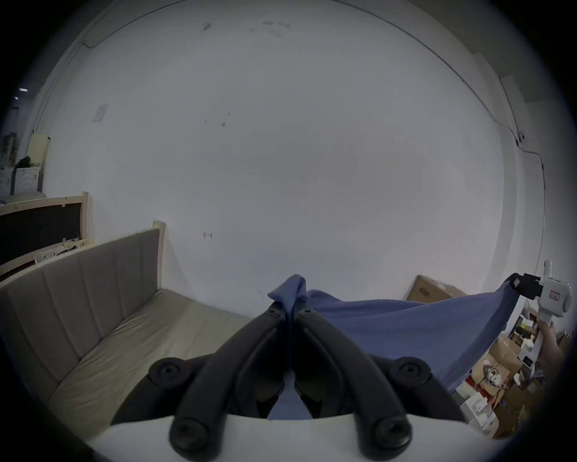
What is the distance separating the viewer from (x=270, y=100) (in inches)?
26.64

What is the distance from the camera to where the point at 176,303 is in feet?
2.39

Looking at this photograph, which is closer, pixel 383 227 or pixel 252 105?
pixel 252 105

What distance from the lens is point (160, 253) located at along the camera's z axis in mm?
753

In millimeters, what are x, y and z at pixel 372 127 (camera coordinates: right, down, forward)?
(436, -541, 713)

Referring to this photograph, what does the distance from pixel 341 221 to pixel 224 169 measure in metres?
0.60

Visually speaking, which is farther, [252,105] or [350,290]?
[350,290]

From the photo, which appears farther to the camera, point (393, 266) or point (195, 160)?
point (393, 266)

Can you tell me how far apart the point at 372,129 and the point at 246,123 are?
24.91 inches

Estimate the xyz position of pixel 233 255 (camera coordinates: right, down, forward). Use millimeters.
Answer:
(-269, 116, 796)

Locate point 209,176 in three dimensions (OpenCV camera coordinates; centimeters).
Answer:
(-37.4, -26.2, 72.8)

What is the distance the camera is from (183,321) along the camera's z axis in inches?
24.99

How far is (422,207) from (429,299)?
21.32 inches

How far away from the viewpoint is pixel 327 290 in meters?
0.85

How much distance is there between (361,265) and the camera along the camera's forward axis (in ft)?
2.74

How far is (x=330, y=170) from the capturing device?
0.75 m

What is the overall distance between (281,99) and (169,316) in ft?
3.88

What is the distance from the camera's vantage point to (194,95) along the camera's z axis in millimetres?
640

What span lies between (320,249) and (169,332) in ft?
2.63

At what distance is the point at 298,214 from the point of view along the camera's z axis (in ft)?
2.55

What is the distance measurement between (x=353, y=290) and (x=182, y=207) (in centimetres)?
99.5
